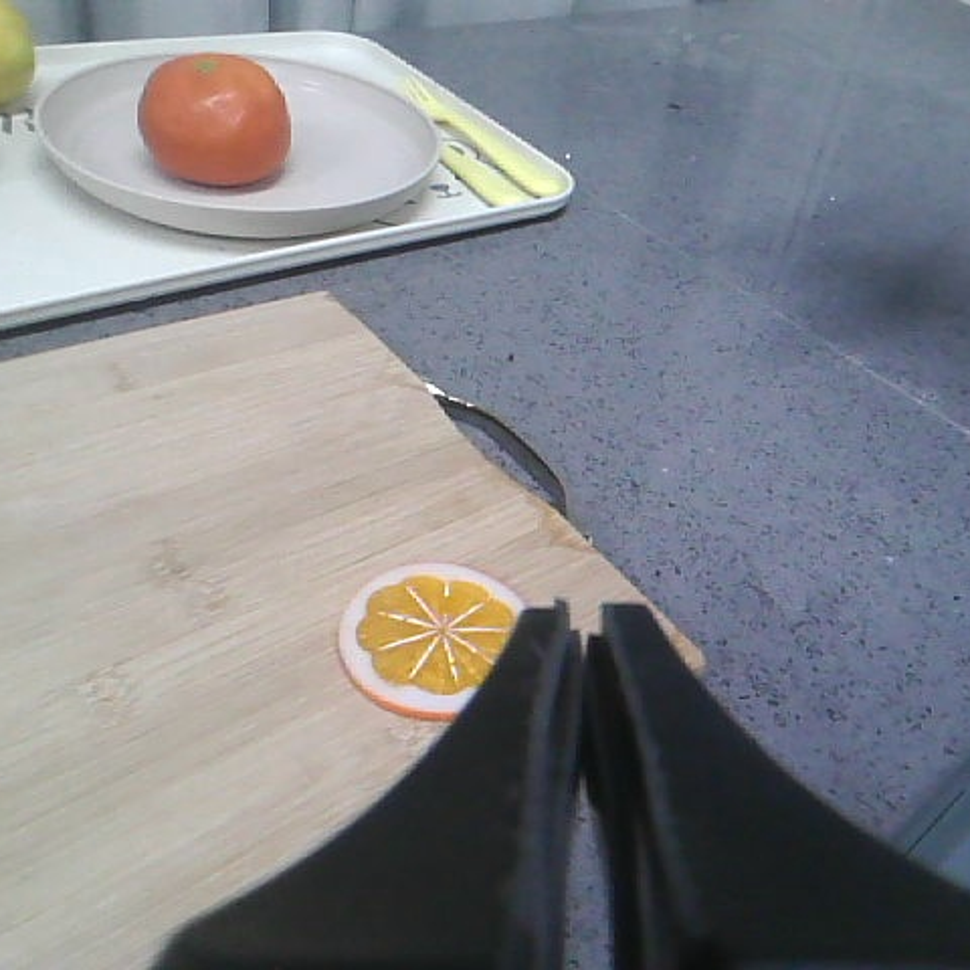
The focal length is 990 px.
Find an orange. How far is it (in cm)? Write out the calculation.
Pixel: (211, 110)
Edge pixels: (214, 53), (214, 184)
Apparent span = 184 - 53 = 131 px
Physical span ≈ 6.2 cm
Distance from the camera = focal length * physical span / apparent span = 990 * 6.2 / 131 = 46.9 cm
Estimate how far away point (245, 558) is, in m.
0.312
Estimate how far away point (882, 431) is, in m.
0.453
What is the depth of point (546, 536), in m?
0.341
